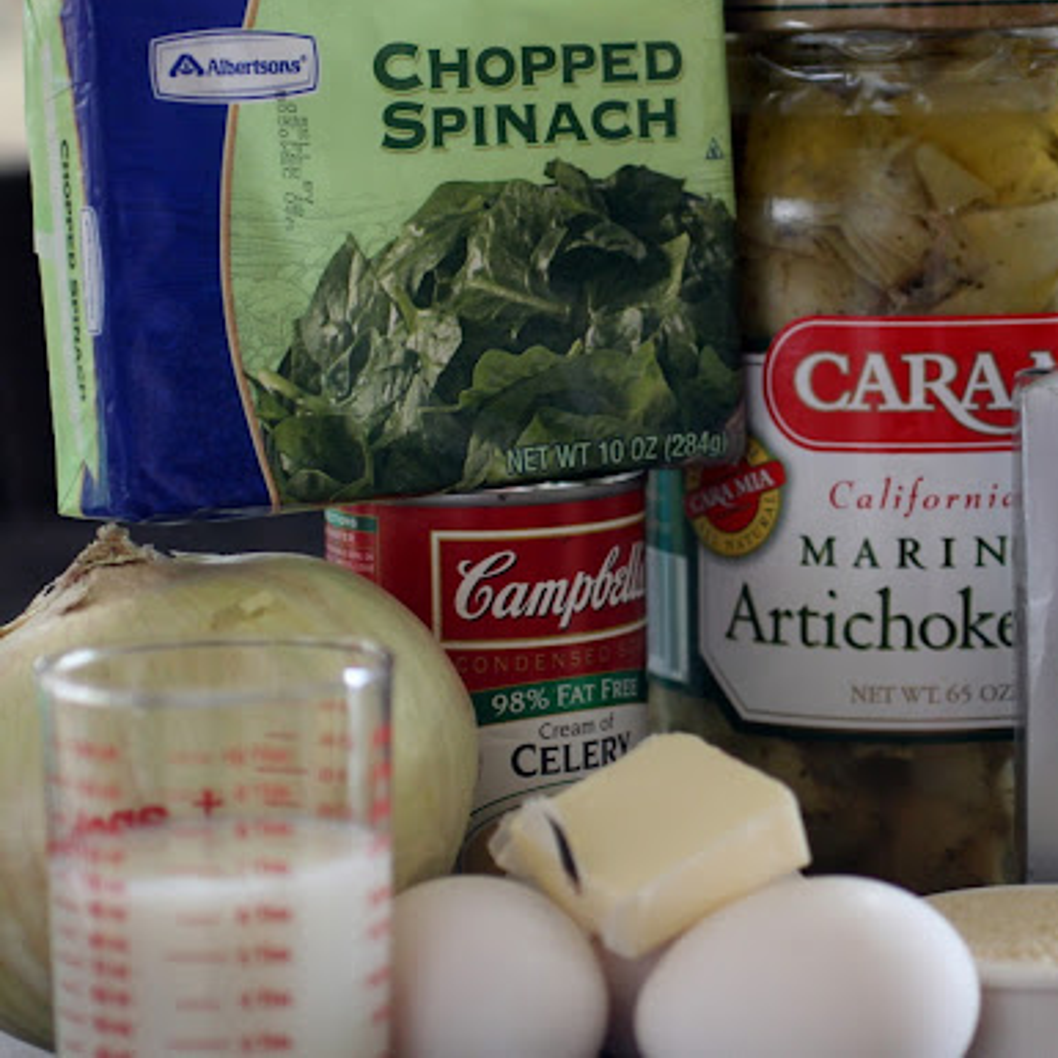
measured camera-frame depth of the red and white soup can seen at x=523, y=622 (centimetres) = 71.8
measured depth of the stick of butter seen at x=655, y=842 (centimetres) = 63.6
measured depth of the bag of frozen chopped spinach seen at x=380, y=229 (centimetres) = 69.6
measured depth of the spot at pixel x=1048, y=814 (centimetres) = 69.9
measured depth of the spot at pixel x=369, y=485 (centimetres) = 70.1
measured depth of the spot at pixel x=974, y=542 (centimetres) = 73.2
